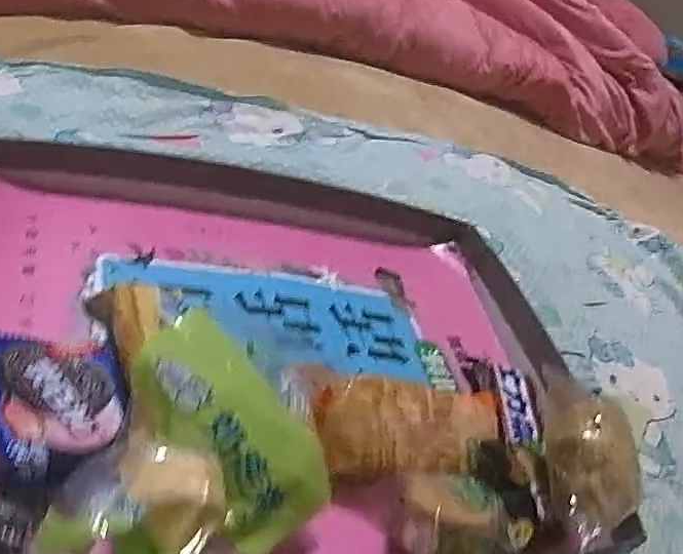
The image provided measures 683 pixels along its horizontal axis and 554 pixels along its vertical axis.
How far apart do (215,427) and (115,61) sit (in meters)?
0.395

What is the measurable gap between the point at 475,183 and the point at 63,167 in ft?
1.172

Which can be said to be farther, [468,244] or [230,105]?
[230,105]

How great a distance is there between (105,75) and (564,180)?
512 millimetres

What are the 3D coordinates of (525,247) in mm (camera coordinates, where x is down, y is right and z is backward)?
(-28, 146, -491)

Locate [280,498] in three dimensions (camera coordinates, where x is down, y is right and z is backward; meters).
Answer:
(0.068, -0.017, -0.186)

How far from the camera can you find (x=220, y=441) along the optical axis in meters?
0.176

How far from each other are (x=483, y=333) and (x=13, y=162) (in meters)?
0.272

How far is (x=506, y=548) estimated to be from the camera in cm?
21.3

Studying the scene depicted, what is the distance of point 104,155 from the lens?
30.6 centimetres

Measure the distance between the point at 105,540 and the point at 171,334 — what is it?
0.230 ft

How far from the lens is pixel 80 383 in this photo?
191 millimetres

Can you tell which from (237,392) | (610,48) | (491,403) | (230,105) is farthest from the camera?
(610,48)

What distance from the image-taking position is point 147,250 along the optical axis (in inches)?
11.69

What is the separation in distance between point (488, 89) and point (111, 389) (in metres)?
0.781

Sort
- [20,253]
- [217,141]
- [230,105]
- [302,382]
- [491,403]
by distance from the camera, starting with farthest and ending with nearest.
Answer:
1. [230,105]
2. [217,141]
3. [491,403]
4. [20,253]
5. [302,382]

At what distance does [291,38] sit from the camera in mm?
671

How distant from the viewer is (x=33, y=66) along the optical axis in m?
0.419

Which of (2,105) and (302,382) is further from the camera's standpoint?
(2,105)

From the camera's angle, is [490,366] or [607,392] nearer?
[490,366]

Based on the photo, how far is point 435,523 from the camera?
0.208 meters

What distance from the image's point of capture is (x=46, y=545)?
0.420ft

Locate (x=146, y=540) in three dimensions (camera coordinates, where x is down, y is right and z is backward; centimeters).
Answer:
(6.4, -4.7, -13.9)
